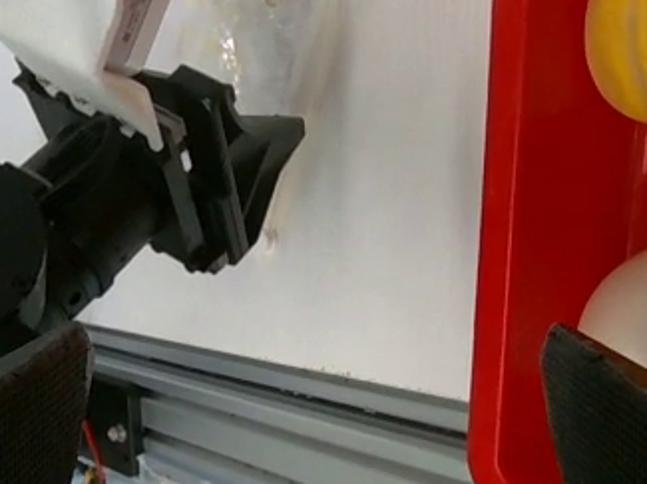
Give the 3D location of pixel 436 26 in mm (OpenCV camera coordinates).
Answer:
(49, -92, 341)

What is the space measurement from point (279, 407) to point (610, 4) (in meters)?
0.28

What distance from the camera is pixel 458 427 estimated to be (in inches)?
14.14

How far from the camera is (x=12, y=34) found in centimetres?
24.4

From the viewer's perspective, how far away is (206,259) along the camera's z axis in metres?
0.35

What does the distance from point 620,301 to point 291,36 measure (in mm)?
220

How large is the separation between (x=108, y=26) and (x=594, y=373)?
0.19 m

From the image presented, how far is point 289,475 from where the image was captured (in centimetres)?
44.3

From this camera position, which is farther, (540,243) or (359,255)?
(359,255)

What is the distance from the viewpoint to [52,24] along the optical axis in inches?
9.57

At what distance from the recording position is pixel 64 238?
0.902 ft

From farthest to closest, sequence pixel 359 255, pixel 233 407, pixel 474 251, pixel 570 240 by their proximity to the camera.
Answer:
pixel 233 407, pixel 359 255, pixel 474 251, pixel 570 240

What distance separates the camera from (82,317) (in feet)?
1.93

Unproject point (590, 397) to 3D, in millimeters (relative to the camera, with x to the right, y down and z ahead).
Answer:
(40, 23, 117)

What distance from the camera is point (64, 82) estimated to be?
0.863ft

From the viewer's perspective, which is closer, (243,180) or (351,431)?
(243,180)

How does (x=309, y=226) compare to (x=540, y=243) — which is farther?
(x=309, y=226)

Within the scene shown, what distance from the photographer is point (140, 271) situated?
1.726 feet

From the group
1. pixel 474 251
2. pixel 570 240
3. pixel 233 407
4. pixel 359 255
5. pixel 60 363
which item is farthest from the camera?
pixel 233 407

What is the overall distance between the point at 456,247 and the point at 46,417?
0.26m

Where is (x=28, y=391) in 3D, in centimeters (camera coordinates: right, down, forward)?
(-4.1, 2.1, 10.7)

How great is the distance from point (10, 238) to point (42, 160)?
7.1cm

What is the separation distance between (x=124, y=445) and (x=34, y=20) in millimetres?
374
